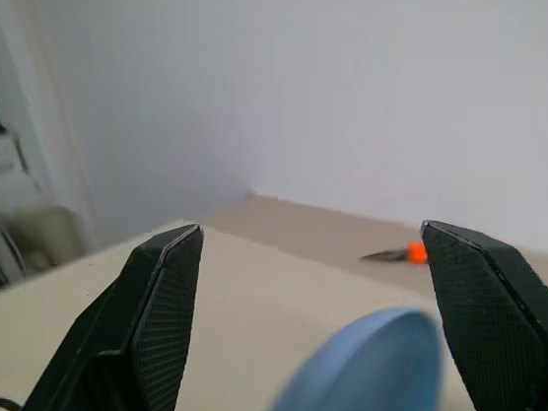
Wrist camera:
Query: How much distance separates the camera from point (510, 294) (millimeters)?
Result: Depth: 66 millimeters.
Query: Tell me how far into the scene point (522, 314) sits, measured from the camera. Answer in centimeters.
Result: I'd say 6.2 centimeters.
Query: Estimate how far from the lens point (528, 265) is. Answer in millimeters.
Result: Somewhere near 71 millimeters.
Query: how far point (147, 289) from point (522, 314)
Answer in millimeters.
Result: Roughly 62 millimeters.
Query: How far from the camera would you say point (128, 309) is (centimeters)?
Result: Its depth is about 6.2 centimeters.
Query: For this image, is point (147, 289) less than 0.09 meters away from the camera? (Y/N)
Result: Y
